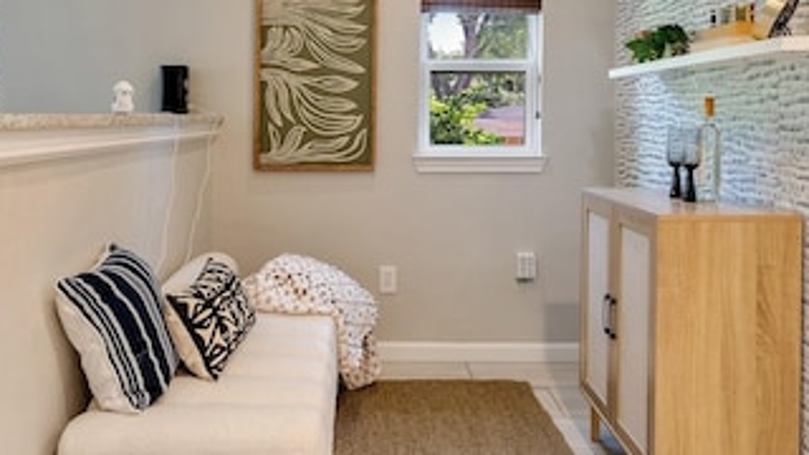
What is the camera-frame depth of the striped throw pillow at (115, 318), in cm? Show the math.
Edge pixels: (93, 262), (153, 405)
True span across the view ≈ 37.0 cm
Span in pixels = √((153 - 93)² + (405 - 262)²) = 155 px
Focal length ≈ 810 px
Distance from the camera = focal length · true span / span in pixels = 810 · 37.0 / 155 = 193.4 cm
